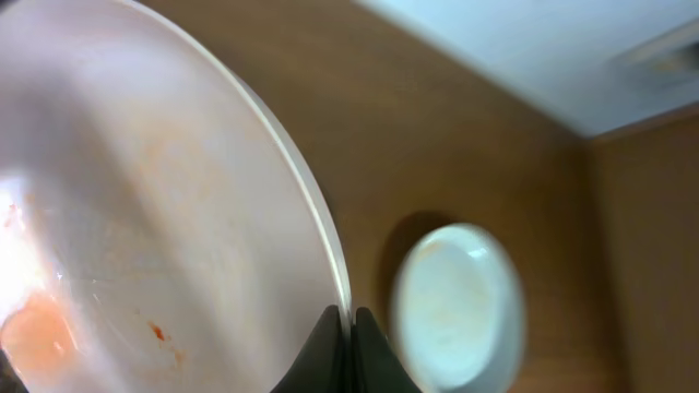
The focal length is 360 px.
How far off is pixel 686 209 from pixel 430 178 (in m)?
0.507

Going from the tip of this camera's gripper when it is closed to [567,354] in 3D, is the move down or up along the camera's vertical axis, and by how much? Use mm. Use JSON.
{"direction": "down", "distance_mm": 191}

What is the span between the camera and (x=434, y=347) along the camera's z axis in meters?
0.359

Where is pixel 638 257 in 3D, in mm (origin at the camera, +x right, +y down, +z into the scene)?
(526, 112, 632)

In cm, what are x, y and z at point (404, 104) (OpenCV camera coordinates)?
(7.2, -11.3, 43.9)

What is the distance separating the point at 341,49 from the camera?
40.3 centimetres

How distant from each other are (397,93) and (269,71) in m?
0.165

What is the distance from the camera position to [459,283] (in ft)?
1.315

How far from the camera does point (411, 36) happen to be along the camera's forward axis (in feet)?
1.576

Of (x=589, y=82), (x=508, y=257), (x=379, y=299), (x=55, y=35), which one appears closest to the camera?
(x=55, y=35)

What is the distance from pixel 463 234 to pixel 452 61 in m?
0.267

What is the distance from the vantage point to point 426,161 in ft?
1.426

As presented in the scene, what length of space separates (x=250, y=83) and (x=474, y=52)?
0.358m

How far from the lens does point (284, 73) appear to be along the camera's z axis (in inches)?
13.87

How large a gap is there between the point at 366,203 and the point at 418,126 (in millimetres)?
141

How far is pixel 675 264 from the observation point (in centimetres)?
59.0

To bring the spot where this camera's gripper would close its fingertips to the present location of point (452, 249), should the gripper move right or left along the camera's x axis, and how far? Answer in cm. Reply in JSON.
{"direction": "right", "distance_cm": 12.3}

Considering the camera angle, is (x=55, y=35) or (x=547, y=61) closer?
(x=55, y=35)

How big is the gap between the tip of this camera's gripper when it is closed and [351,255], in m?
0.248

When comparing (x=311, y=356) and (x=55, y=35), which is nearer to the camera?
(x=311, y=356)

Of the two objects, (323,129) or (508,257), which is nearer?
(323,129)

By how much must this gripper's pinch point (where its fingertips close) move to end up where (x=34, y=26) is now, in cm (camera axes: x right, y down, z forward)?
(-8.6, -8.1, 0.2)

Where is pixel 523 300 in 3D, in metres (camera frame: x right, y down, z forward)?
(0.237, 0.141, 0.471)

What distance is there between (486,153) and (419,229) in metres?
0.191

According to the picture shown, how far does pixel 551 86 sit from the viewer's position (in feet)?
1.936

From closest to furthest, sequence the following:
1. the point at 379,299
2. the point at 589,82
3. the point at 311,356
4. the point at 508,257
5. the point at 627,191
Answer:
the point at 311,356
the point at 379,299
the point at 508,257
the point at 589,82
the point at 627,191

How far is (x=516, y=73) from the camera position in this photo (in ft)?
1.849
